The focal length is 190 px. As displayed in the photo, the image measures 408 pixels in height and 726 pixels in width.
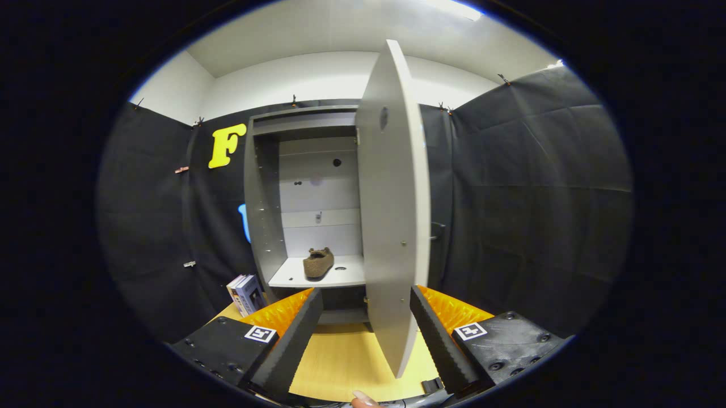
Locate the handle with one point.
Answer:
[437, 229]

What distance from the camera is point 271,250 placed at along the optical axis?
1.970 ft

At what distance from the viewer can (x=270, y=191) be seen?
64.5 cm

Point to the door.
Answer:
(394, 226)

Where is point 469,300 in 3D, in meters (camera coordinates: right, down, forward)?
(0.722, 0.719, 1.028)

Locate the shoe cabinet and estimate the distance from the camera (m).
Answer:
[306,204], 0.785 m

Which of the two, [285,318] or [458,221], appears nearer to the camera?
[285,318]

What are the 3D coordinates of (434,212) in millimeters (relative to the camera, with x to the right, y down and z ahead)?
(448, 6, 1188)

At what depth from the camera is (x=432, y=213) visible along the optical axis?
1186mm

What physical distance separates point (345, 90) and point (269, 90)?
0.502m

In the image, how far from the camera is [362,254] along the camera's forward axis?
81.8 centimetres

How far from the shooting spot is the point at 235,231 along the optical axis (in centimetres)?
81.2

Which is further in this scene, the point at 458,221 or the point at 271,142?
the point at 458,221

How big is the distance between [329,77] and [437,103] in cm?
79.8

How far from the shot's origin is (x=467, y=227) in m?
1.108

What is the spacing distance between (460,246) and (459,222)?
187 mm

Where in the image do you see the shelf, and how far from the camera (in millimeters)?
(346, 276), 582 millimeters

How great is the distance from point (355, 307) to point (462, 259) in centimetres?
86.9

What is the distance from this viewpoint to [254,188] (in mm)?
507

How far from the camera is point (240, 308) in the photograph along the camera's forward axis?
1.863ft

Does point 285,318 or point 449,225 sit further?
point 449,225
